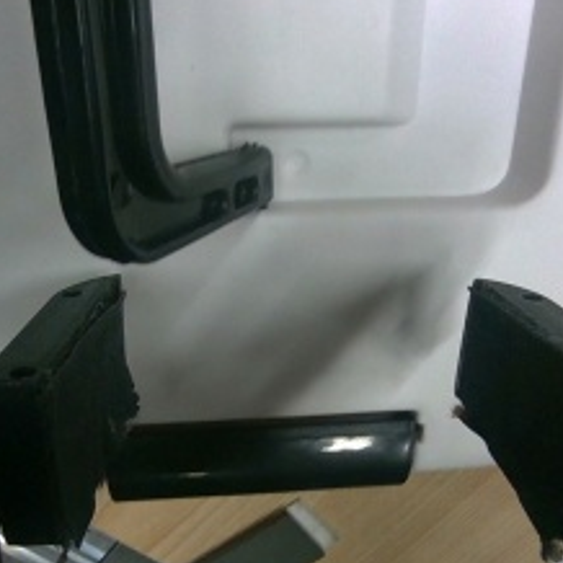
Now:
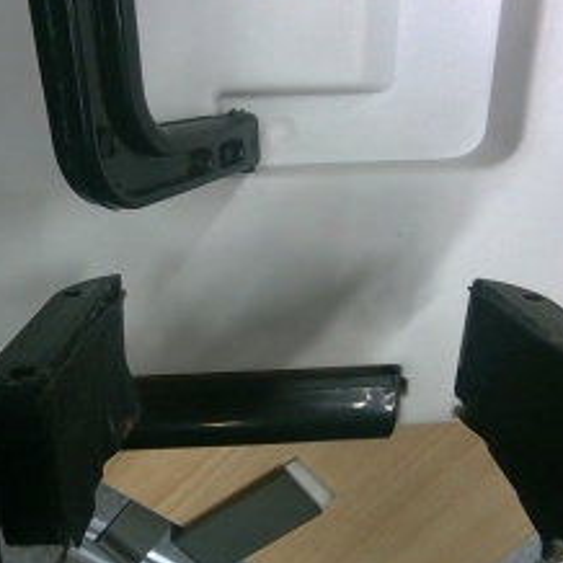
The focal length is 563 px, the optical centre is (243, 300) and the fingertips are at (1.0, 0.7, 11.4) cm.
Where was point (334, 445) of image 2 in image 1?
[339, 489]
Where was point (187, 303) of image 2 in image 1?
[190, 347]
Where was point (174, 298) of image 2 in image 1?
[177, 342]
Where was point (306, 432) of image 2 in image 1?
[314, 481]
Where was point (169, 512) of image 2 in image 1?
[163, 556]
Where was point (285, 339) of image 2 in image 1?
[290, 383]
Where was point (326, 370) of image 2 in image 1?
[335, 416]
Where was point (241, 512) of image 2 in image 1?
[240, 556]
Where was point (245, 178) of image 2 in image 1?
[257, 217]
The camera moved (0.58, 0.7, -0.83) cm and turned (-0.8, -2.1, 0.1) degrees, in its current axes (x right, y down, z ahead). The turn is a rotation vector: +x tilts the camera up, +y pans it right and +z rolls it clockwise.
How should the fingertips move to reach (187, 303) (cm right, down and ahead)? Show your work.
In image 1: (190, 347)
Lens distortion: small
Without the rotation = (190, 347) rotated by (0.8, 2.1, -0.1) degrees = (211, 339)
Shift in y = 339 − 303 = 36 px
Pixels from centre = 339 − 300 = 39 px
Depth = (focal length × move down − pixels from centre × move ahead) / shift = (563 × 0.7 − 39 × (-0.83)) / 36 = (394.1 − (-32.37)) / 36 = 426.47 / 36 = 11.8 cm
Right of the camera = (x − centre x) × depth / focal length = (187 − 243) × 11.8 / 563 = -1.2 cm
Down from the camera = (y − centre y) × depth / focal length = (303 − 300) × 11.8 / 563 = 0.1 cm
Offset = (right, down, depth) − fingertips = (-1.2, 0.1, 11.8) − (1.0, 0.7, 11.4) = (-2.2, -0.6, 0.4) cm
If I closed now, would that point be between the fingertips? maybe
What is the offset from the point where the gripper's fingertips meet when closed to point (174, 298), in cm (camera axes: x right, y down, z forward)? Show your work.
In image 1: (177, 342)
Lens distortion: small
Without the rotation = (177, 342) rotated by (0.8, 2.1, -0.1) degrees = (198, 334)
Shift in y = 334 − 298 = 36 px
Pixels from centre = 334 − 300 = 34 px
Depth = (focal length × move down − pixels from centre × move ahead) / shift = (563 × 0.7 − 34 × (-0.83)) / 36 = (394.1 − (-28.22)) / 36 = 422.32 / 36 = 11.7 cm
Right of the camera = (x − centre x) × depth / focal length = (174 − 243) × 11.7 / 563 = -1.4 cm
Down from the camera = (y − centre y) × depth / focal length = (298 − 300) × 11.7 / 563 = 0.0 cm
Offset = (right, down, depth) − fingertips = (-1.4, 0.0, 11.7) − (1.0, 0.7, 11.4) = (-2.4, -0.7, 0.3) cm
If I closed now, would that point be between the fingertips? maybe
